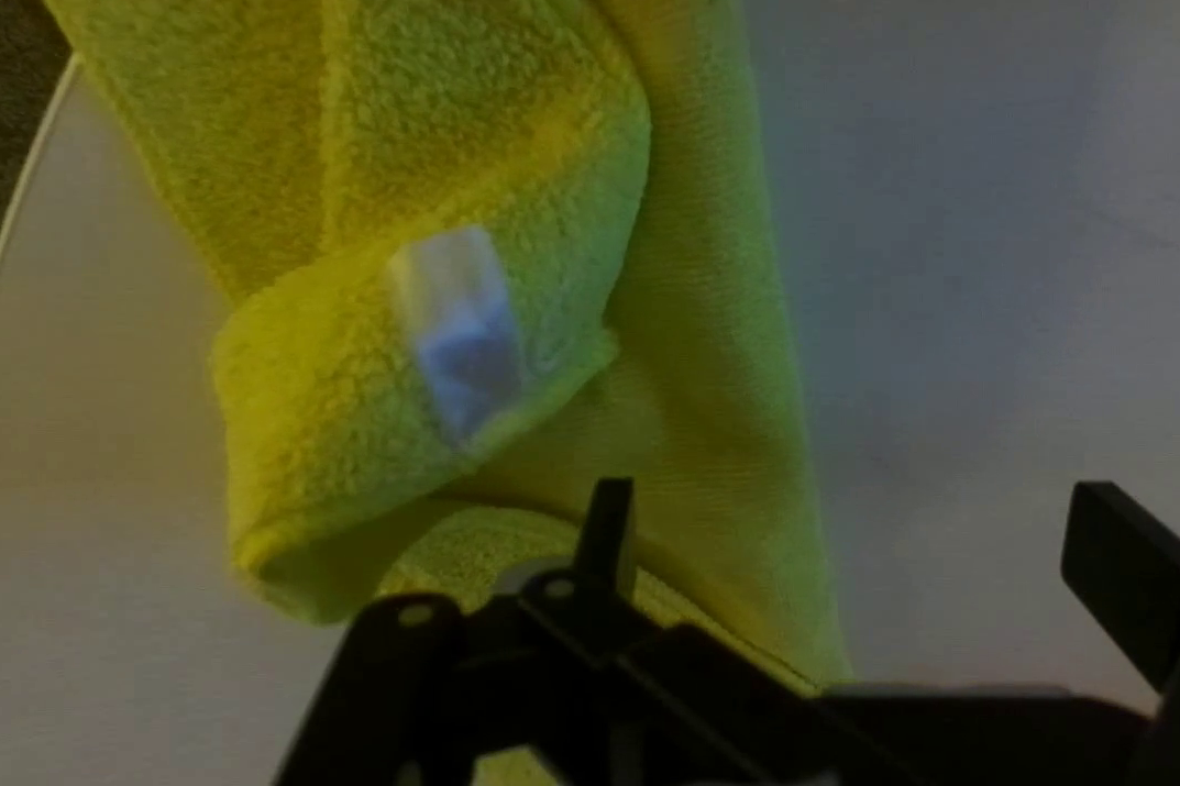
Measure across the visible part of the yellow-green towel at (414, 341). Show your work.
True size ≈ 12.4 cm
Edges: (214, 373), (777, 284)
Size in pixels = √((777 − 214)² + (373 − 284)²) = 570 px
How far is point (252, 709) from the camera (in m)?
0.306
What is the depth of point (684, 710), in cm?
8.4
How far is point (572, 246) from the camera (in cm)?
16.3
